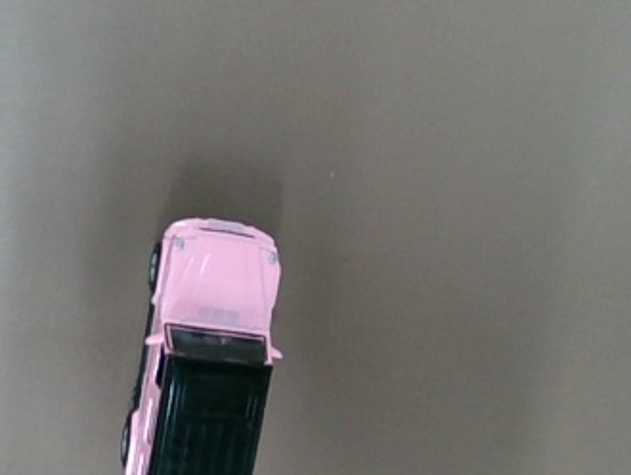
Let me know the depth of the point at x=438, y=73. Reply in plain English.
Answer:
In camera coordinates, the point at x=438, y=73 has a depth of 34.2 centimeters.
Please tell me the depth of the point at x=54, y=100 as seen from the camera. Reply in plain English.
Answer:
The point at x=54, y=100 lies at roughly 29.0 centimeters from the camera.
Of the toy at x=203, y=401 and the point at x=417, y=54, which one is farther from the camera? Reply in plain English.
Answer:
Checking the point at x=417, y=54 against the toy at x=203, y=401, the farther from the camera turns out to be the point at x=417, y=54.
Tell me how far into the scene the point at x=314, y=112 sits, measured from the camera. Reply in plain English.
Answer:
The depth at the point at x=314, y=112 is 32.6 centimeters.
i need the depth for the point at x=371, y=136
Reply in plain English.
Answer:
Looking through the camera, the point at x=371, y=136 is about 33.6 centimeters away.
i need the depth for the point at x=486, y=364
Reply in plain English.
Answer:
Measured from the camera, the point at x=486, y=364 is 36.8 centimeters away.
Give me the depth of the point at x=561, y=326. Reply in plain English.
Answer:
The point at x=561, y=326 is at a depth of 37.8 centimeters.
